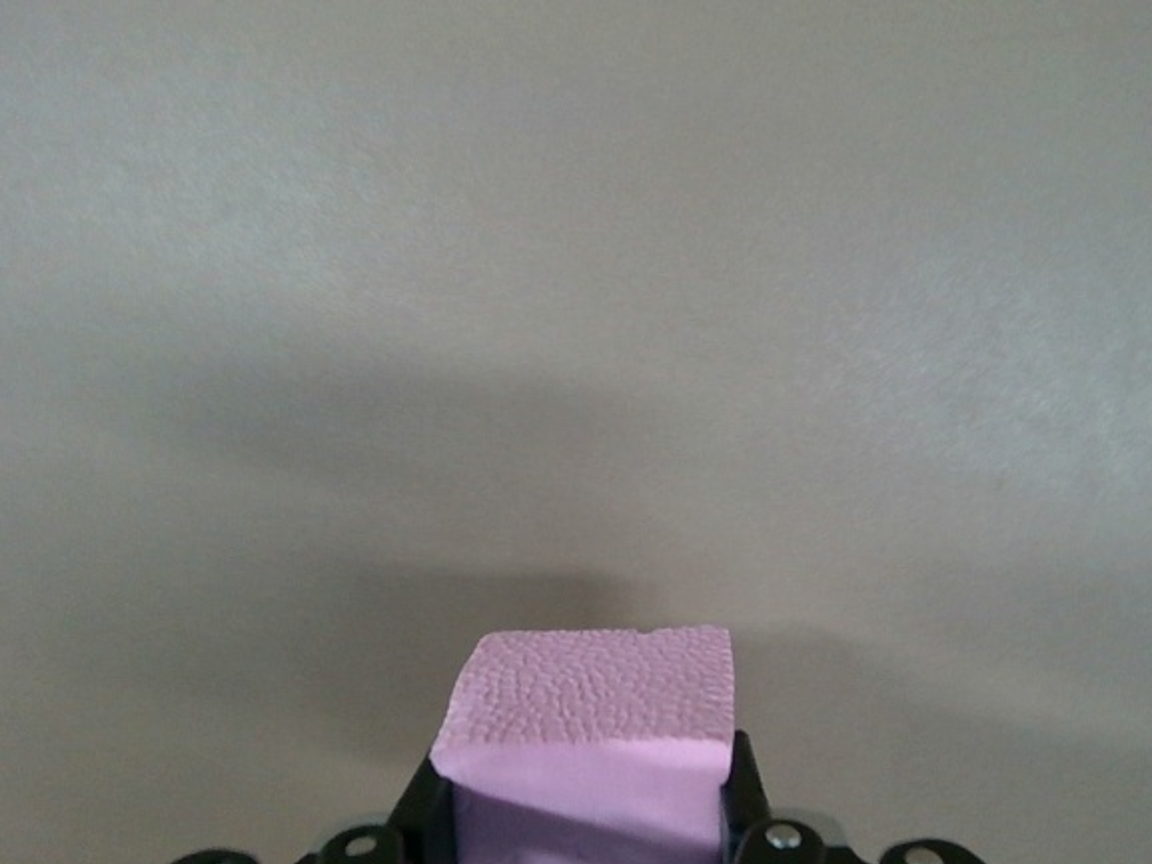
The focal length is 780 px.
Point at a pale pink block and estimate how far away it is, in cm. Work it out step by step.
Position in the image: (583, 743)
Edges: (458, 792), (717, 792)
Size in the image = 717 - 458 = 259 px
Real size ≈ 4.5 cm
Distance from the camera = focal length * real size / size in the image = 780 * 4.5 / 259 = 13.6 cm
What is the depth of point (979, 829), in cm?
25.0
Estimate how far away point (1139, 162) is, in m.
0.22
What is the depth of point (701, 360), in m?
0.24
